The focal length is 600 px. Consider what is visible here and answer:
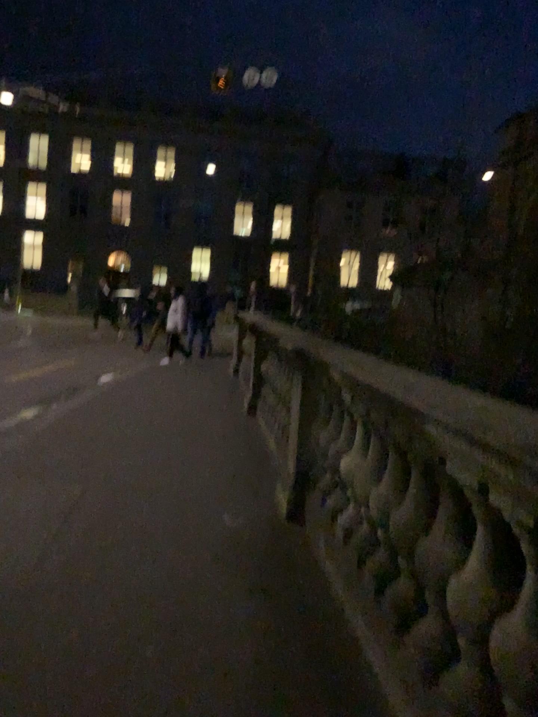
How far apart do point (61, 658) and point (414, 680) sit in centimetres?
129

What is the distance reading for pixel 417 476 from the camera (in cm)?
209

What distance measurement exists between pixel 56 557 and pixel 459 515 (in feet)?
7.33

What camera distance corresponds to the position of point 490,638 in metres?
1.38

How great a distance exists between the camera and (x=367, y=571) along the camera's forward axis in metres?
2.48

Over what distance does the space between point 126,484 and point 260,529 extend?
1.22 meters

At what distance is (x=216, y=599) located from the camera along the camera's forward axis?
8.96 feet

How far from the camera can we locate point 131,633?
7.95 ft

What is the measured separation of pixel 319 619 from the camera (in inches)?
102

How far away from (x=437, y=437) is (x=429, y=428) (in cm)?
3

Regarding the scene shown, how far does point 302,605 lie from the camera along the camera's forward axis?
2.71 metres

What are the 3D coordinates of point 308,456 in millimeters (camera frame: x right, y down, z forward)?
(242, 635, 3604)

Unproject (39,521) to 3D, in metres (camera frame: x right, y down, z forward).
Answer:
(-1.38, 1.03, 3.62)

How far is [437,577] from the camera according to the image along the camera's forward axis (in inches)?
72.7

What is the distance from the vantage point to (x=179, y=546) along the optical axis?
3.32m

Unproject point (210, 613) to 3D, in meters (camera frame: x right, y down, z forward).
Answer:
(-0.25, 1.14, 2.60)
